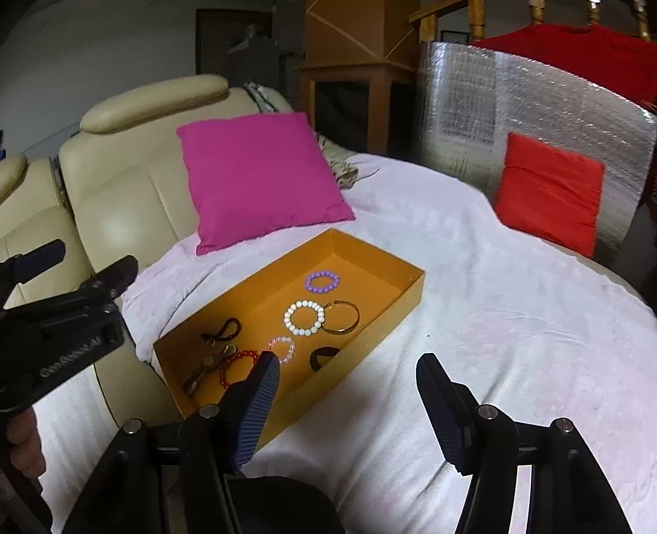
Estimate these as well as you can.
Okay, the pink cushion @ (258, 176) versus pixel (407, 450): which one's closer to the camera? Pixel (407, 450) is closer.
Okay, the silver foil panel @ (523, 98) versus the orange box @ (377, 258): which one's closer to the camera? The orange box is closer.
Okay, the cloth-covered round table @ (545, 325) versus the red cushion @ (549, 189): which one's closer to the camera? The cloth-covered round table is closer.
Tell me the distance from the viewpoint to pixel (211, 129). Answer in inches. Somewhere near 24.2 in.
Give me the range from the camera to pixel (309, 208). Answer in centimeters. 66.1 cm.
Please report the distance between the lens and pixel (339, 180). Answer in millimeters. Its depth is about 763 mm.
